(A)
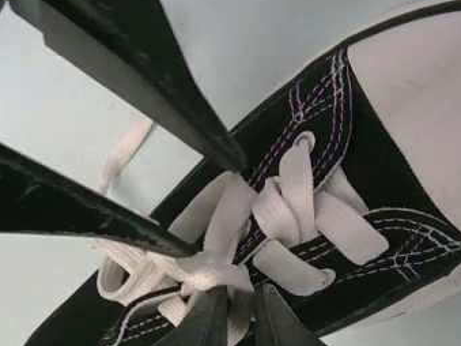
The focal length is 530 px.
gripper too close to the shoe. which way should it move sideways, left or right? left
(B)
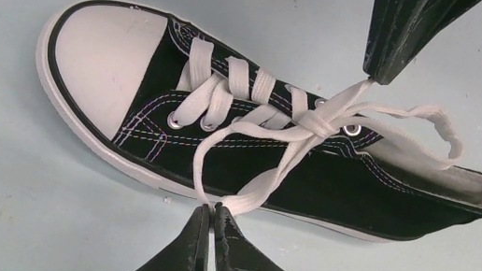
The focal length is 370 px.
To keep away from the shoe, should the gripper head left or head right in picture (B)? right
